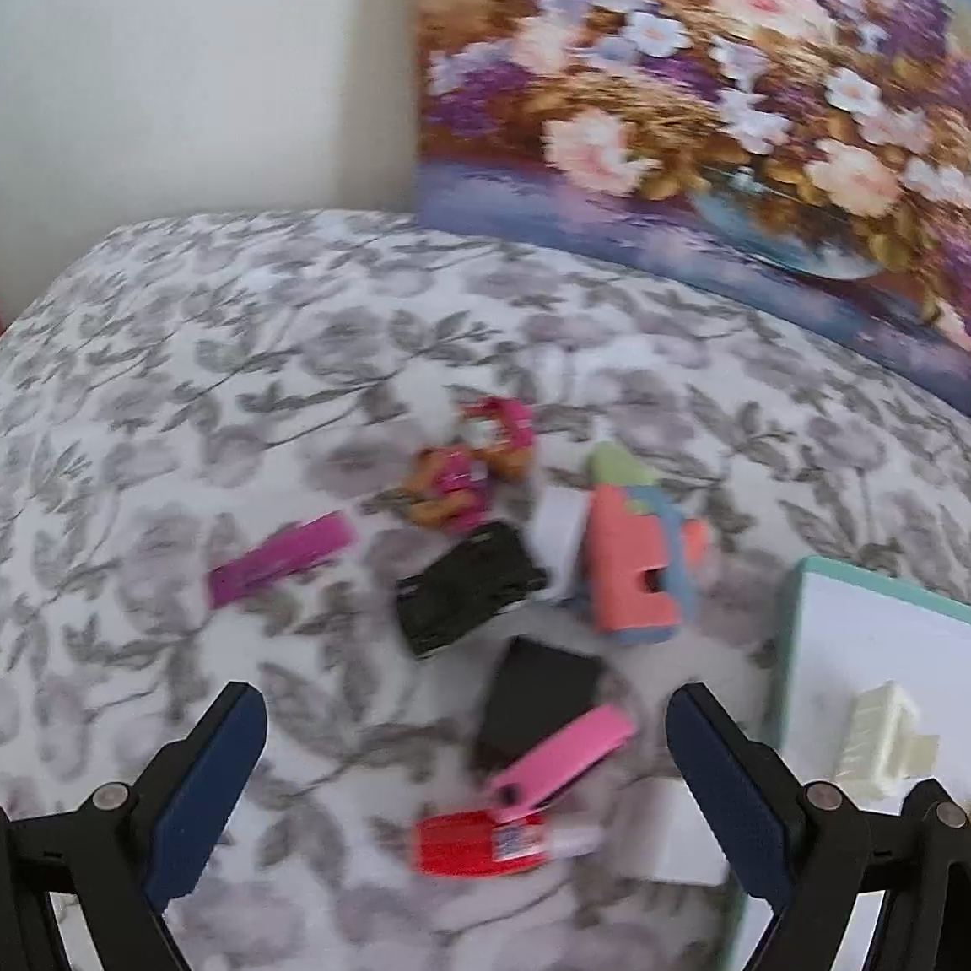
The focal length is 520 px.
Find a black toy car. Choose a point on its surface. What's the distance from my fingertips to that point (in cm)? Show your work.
Where the fingertips would meet: pixel (461, 679), depth ≈ 13.1 cm
Black toy car: pixel (490, 572), depth ≈ 20.1 cm
Ahead = object depth − fingertip depth = 20.1 − 13.1 = 7.0 cm
Right of the fingertips ≈ 1.1 cm
Down from the fingertips ≈ -2.4 cm
Total distance = √(ahead² + right² + down²) = √(7.0² + 1.1² + (-2.4)²) = 7.5 cm
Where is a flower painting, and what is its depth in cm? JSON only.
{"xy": [785, 169], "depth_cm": 24.9}
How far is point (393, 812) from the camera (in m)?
0.20
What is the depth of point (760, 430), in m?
0.29
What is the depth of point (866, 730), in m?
0.18
